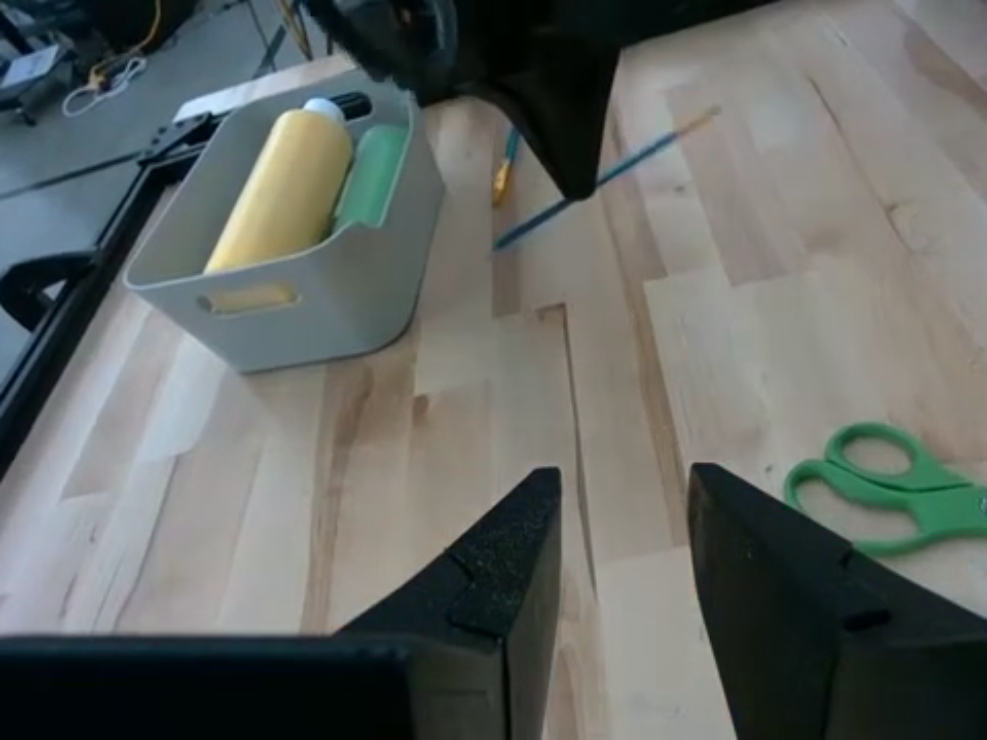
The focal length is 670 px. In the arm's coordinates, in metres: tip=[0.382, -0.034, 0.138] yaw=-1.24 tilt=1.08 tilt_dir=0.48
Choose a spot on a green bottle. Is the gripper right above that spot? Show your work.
Green bottle: at (373, 177)
Spot straight below the gripper: (713, 723)
Error right in the image ≈ -0.159 m
Error up in the image ≈ 0.300 m
Image right, in the arm's axes = (cos(yaw), sin(yaw)) = (cos(-1.24), sin(-1.24)) = (0.325, -0.946)
Image up, in the arm's axes = (-sin(yaw), cos(yaw)) = (0.946, 0.325)
Move = error right · image right + error up · image up = -0.159 · (0.325, -0.946) + 0.300 · (0.946, 0.325) = (0.232, 0.248) m
Target = tip + move = (0.382, -0.034) + (0.232, 0.248) = (0.614, 0.214) m
Length of the move = √(0.232² + 0.248²) = 0.340 m
Lined up (within 0.02 m)? 0.340 ≥ 0.02, so no
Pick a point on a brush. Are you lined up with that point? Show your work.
Brush: at (671, 138)
Spot straight below the gripper: (713, 723)
Error right in the image ≈ 0.022 m, after correcting for the viewing angle (in raw pixels, the point is left of the landing spot)
Error up in the image ≈ 0.354 m
Image right, in the arm's axes = (cos(yaw), sin(yaw)) = (cos(-1.24), sin(-1.24)) = (0.325, -0.946)
Image up, in the arm's axes = (-sin(yaw), cos(yaw)) = (0.946, 0.325)
Move = error right · image right + error up · image up = 0.022 · (0.325, -0.946) + 0.354 · (0.946, 0.325) = (0.342, 0.094) m
Target = tip + move = (0.382, -0.034) + (0.342, 0.094) = (0.724, 0.060) m
Length of the move = √(0.342² + 0.094²) = 0.355 m
Lined up (within 0.02 m)? 0.355 ≥ 0.02, so no
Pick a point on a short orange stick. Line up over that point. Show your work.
Short orange stick: at (504, 171)
Spot straight below the gripper: (713, 723)
Error right in the image ≈ -0.095 m
Error up in the image ≈ 0.358 m
Image right, in the arm's axes = (cos(yaw), sin(yaw)) = (cos(-1.24), sin(-1.24)) = (0.325, -0.946)
Image up, in the arm's axes = (-sin(yaw), cos(yaw)) = (0.946, 0.325)
Move = error right · image right + error up · image up = -0.095 · (0.325, -0.946) + 0.358 · (0.946, 0.325) = (0.308, 0.206) m
Target = tip + move = (0.382, -0.034) + (0.308, 0.206) = (0.690, 0.172) m
Length of the move = √(0.308² + 0.206²) = 0.371 m
Lined up to begin with (within 0.02 m)? 0.371 ≥ 0.02, so no
